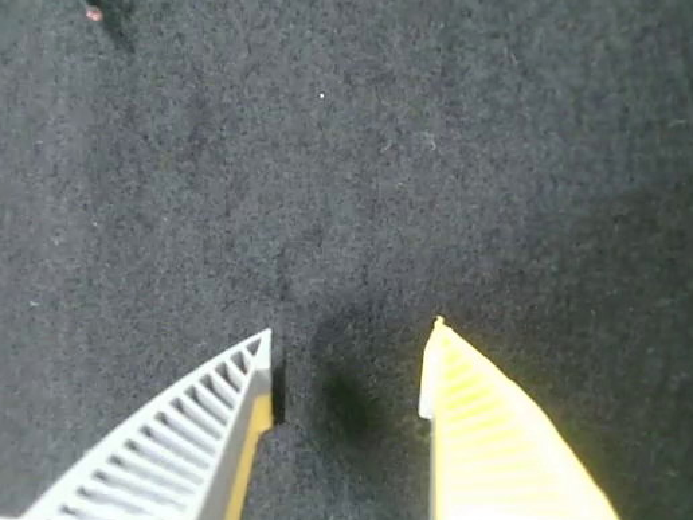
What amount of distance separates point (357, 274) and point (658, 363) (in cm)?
6.6

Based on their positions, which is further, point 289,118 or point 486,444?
point 289,118

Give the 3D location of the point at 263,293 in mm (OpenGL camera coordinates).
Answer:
(-19, -8, -142)

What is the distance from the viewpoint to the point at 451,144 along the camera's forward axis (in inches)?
5.55

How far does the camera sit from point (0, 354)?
0.484 feet

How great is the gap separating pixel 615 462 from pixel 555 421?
14mm

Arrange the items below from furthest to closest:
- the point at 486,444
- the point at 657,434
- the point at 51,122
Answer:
the point at 51,122 → the point at 657,434 → the point at 486,444

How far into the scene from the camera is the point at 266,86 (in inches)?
5.78

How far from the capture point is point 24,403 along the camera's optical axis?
146mm

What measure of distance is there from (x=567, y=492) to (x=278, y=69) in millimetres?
110

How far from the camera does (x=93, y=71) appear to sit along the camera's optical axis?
15.2 cm

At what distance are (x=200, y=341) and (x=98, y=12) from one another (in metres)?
0.09

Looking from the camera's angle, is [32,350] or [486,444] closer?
[486,444]

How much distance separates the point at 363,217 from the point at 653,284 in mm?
63

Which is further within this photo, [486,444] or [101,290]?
[101,290]

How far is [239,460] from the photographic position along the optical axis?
101mm

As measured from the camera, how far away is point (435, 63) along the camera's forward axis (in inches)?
5.63

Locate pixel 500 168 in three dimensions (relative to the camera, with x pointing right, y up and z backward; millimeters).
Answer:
(35, 21, -139)

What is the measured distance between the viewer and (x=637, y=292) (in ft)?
0.44

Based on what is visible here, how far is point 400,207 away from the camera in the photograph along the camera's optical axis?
14.1 centimetres

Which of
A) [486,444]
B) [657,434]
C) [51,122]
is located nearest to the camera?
[486,444]

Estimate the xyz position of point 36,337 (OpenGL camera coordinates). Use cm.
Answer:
(-7.6, -1.9, -14.7)
